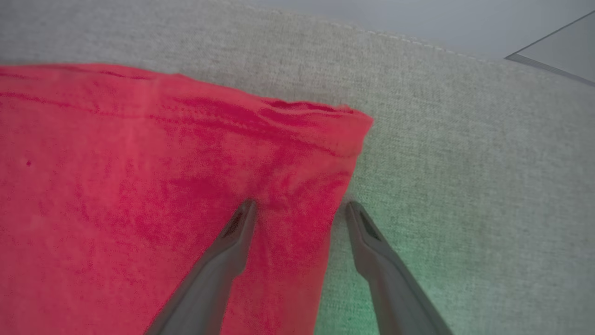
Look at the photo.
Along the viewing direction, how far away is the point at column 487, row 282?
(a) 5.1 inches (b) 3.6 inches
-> (a) 5.1 inches
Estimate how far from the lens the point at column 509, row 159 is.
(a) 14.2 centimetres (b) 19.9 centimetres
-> (a) 14.2 centimetres
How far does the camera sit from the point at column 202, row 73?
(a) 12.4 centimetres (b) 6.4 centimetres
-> (a) 12.4 centimetres
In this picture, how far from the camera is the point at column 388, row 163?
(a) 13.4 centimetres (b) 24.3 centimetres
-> (a) 13.4 centimetres
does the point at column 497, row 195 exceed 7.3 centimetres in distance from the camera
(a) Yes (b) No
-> (a) Yes
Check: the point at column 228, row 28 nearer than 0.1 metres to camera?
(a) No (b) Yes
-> (a) No
